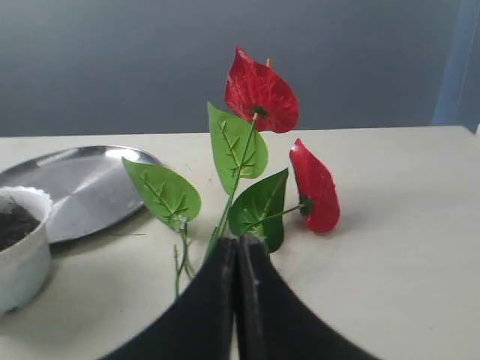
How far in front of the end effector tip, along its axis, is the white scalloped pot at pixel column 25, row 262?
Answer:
around 16.9 centimeters
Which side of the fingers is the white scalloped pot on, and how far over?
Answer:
left: 17.8 centimeters
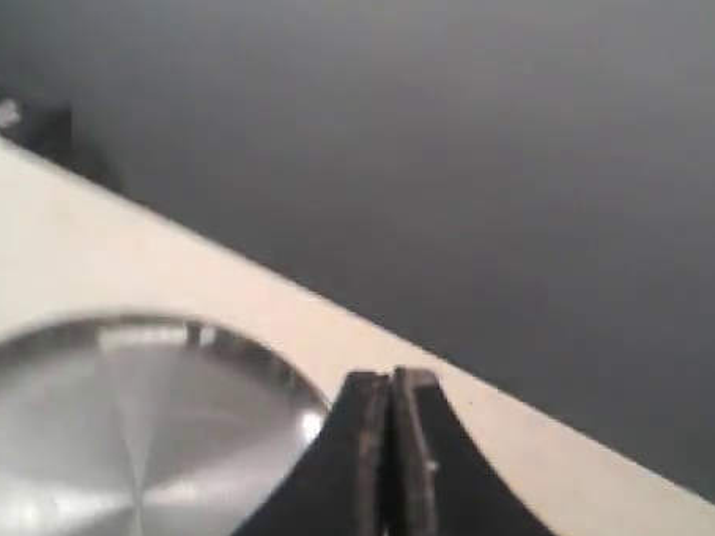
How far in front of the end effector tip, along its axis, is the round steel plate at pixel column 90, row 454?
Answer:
around 28.3 centimeters
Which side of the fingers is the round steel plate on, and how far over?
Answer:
left: 17.5 centimeters
